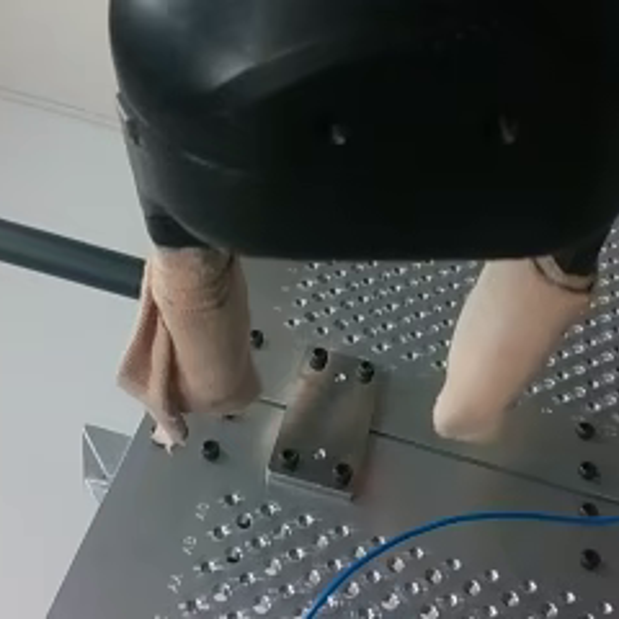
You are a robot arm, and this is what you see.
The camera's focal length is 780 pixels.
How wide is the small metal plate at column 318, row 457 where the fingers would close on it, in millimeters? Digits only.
49
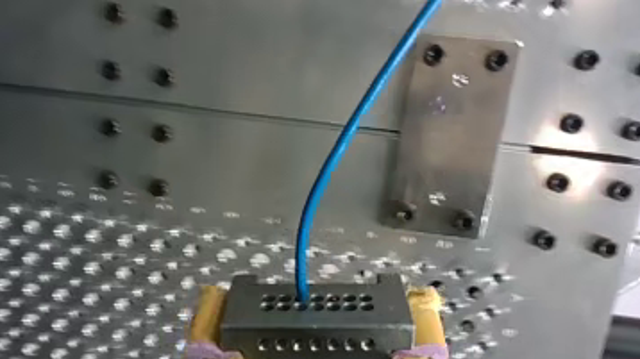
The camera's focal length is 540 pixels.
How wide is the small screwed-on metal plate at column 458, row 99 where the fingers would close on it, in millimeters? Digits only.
48
